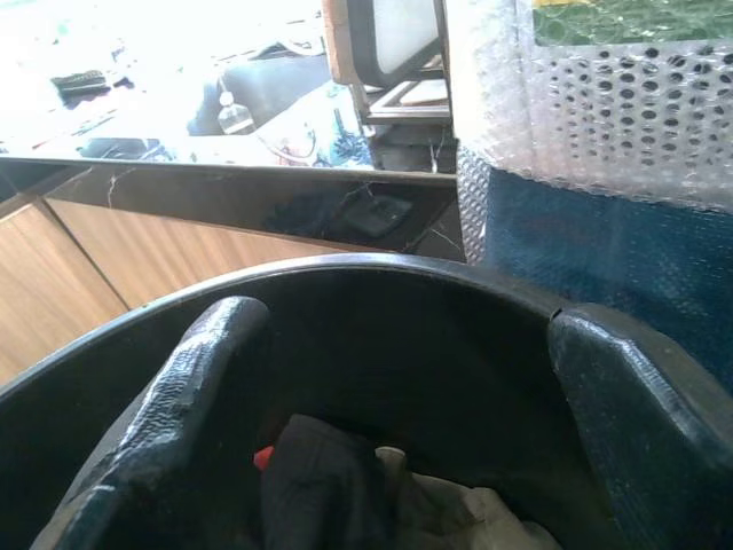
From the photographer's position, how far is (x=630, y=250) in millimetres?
233

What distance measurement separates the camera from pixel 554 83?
0.190m

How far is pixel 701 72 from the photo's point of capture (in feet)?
0.508

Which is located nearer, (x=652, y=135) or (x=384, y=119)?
(x=652, y=135)

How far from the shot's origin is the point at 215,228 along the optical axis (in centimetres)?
77.7

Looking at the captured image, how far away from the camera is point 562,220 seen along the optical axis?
260mm

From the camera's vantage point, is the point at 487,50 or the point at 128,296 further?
the point at 128,296

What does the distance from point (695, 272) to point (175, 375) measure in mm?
229

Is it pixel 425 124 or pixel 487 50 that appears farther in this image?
pixel 425 124

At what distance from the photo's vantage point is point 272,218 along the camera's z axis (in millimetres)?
643

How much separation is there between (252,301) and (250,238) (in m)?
0.659

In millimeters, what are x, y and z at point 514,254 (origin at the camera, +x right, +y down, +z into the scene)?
(98, -14, 316)

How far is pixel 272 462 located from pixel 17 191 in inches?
45.89

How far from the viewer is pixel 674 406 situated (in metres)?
0.063

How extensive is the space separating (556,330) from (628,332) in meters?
0.019

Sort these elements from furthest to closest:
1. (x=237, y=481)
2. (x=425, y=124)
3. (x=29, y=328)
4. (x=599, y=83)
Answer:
(x=29, y=328) → (x=425, y=124) → (x=599, y=83) → (x=237, y=481)

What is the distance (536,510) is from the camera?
0.749ft

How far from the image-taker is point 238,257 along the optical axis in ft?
2.617

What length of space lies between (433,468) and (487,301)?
0.141 metres

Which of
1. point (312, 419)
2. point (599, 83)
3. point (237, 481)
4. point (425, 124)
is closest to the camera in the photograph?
point (237, 481)

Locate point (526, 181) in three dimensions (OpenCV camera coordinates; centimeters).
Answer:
(8.8, -5.3, 26.1)

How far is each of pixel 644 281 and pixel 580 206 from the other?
0.162 feet

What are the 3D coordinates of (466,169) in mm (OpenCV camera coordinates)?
(71, -78, 340)
